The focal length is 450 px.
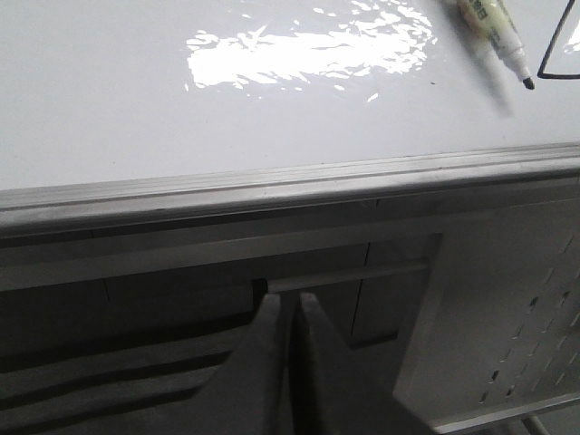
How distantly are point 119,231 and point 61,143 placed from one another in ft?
0.173

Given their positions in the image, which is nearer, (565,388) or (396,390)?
(396,390)

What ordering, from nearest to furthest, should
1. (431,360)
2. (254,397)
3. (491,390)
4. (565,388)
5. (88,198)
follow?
(254,397) < (88,198) < (431,360) < (491,390) < (565,388)

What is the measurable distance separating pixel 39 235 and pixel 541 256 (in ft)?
1.355

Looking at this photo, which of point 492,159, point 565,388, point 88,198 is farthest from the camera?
point 565,388

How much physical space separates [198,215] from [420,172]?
0.129m

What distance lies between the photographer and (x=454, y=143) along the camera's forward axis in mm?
275

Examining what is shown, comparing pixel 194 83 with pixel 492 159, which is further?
pixel 492 159

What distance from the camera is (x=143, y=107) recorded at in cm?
24.0

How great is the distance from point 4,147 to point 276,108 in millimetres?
139

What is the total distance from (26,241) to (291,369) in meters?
0.173

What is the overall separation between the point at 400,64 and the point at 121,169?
175 mm

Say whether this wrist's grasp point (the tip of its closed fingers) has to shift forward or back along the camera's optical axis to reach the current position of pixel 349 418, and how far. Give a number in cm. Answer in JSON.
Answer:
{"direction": "back", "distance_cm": 5.2}

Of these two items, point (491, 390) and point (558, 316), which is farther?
point (491, 390)

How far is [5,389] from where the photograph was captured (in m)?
0.335

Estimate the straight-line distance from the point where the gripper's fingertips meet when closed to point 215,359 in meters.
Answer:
0.290

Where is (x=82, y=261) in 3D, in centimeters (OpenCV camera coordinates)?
(-11.3, 3.4, 24.5)

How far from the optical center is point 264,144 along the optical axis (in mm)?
250

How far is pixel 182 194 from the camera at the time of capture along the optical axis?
0.231 m

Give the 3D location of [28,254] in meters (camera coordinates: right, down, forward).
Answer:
(-0.133, 0.028, 0.228)

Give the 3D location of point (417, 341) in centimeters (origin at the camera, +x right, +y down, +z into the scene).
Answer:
(12.8, 14.3, 45.3)

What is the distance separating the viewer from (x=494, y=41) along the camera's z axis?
0.272 metres

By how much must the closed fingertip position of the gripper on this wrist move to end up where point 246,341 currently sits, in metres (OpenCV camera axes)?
(-0.008, -0.006, -0.029)

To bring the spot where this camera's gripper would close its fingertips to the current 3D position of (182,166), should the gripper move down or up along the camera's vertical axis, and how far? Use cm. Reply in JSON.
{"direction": "up", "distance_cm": 5.1}

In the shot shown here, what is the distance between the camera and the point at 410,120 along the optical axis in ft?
0.891

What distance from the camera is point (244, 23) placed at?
262 mm

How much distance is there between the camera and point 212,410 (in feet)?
0.214
